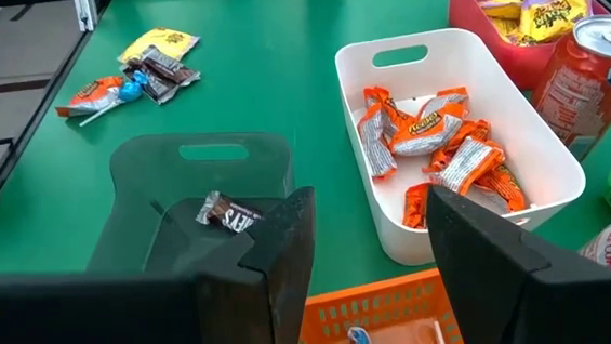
**Question:** What's the planar correction from the current tool axis to the orange basket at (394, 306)?
**Answer:** right 0.027 metres, then down 0.121 metres

**Question:** Should the end effector go left or right so it's aligned with the red can?
**Answer:** right

**Question:** What's the remaining forward stroke to the red can?
**Answer:** approx. 0.150 metres

**Question:** how much the gripper must go left-right, up-down and front-back for touching the white tray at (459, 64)?
**Answer:** right 0.112 metres, then up 0.011 metres, then forward 0.262 metres

**Question:** As seen by the hand camera, should the hand move up or down to line up on the red can?
**Answer:** up

